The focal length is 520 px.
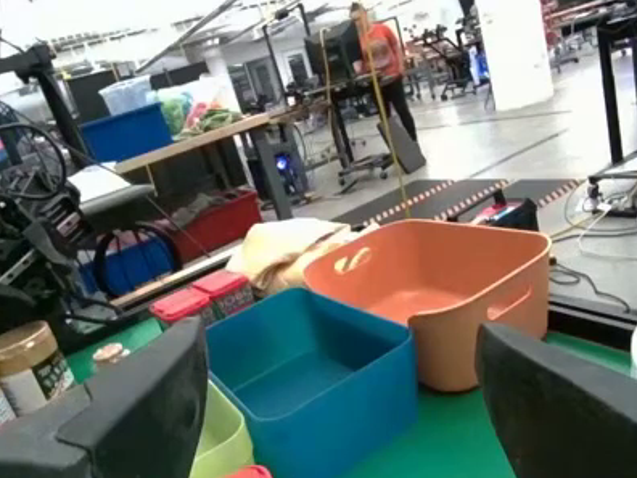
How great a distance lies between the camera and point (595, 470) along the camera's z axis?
0.070m

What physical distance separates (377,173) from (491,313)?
4655mm

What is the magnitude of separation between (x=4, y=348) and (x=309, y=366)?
271 mm

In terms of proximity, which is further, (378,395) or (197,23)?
(197,23)

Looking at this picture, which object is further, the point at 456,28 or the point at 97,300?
the point at 456,28

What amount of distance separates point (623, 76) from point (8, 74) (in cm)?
372.5

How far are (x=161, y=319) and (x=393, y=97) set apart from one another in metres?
4.597

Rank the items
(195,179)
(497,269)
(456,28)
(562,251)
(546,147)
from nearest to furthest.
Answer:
(497,269)
(562,251)
(195,179)
(546,147)
(456,28)

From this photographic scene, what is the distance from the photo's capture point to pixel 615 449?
0.066 m

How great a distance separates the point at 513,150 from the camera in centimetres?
436.6

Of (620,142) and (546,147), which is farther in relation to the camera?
(546,147)

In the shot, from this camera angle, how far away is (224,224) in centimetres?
289.7

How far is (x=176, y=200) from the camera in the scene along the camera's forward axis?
3.090 m

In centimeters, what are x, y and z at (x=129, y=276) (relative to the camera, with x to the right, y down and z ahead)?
(-70.4, 13.7, 190.4)

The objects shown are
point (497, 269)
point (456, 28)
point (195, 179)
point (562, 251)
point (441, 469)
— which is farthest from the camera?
point (456, 28)

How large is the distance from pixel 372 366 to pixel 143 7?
5.155 m

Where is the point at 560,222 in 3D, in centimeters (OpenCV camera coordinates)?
(128.9, -8.5, 284.0)

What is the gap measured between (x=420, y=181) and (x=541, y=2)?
2.523m

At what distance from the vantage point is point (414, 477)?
321mm

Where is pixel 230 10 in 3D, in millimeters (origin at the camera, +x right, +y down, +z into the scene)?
(-843, -2179, 4982)

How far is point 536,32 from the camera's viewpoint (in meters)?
5.222

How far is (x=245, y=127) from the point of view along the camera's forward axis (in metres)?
2.720

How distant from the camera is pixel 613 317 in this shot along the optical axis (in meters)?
0.395
